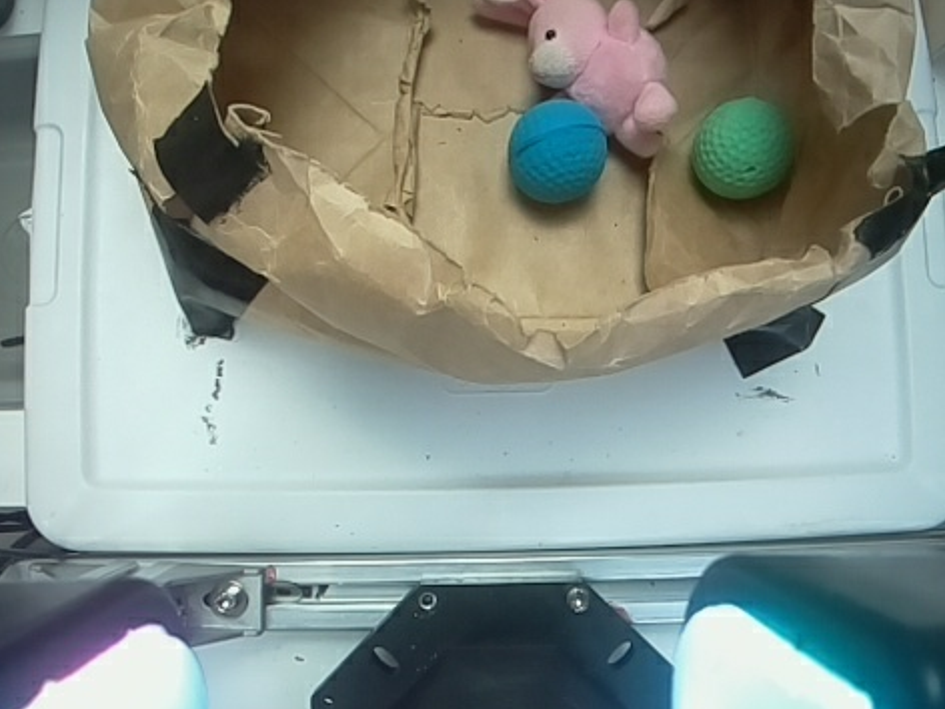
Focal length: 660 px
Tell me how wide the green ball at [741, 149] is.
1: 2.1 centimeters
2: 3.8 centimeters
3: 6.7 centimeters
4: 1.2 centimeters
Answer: 2
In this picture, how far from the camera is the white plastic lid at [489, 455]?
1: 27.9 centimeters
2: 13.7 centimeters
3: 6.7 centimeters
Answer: 1
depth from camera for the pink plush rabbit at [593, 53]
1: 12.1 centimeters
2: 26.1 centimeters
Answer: 2
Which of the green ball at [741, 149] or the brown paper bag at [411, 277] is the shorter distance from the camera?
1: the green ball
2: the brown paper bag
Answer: 2
